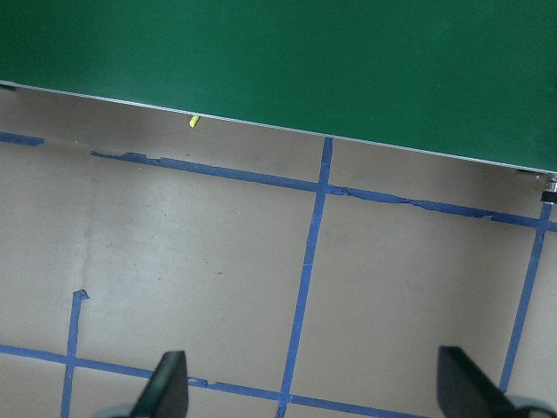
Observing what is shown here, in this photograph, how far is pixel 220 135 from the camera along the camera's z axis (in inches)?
17.33

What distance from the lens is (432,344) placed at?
459mm

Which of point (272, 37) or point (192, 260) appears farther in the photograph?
point (192, 260)

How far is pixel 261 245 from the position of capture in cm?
45.2

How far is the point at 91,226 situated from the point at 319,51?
0.305m

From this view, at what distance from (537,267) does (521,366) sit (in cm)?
11.4

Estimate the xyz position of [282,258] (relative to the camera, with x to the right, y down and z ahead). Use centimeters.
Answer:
(0.4, 5.5, 45.3)

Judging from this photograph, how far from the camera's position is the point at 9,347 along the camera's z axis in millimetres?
474

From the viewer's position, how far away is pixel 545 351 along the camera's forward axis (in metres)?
0.455

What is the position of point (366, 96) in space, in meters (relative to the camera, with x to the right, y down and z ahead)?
(0.078, -0.099, 0.360)

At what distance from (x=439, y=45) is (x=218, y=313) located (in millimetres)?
349

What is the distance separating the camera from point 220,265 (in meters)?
0.456

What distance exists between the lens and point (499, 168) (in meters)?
0.436

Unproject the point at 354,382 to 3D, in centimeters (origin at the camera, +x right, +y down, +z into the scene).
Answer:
(8.6, 19.7, 46.6)

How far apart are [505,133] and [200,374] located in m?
0.403

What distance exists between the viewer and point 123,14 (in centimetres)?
36.0

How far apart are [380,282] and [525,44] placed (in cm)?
26.5

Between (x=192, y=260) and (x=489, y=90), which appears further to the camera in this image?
(x=192, y=260)

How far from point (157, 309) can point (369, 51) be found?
348 mm

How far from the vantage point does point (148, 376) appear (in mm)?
473

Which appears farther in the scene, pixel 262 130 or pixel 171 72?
pixel 262 130
